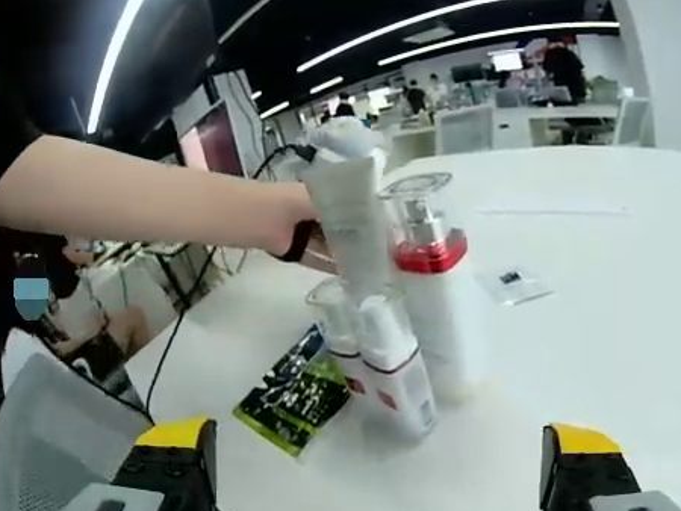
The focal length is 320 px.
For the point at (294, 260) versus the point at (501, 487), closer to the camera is the point at (501, 487).
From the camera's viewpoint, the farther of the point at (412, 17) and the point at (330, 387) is the point at (412, 17).
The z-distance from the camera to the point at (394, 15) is 371.6 cm.
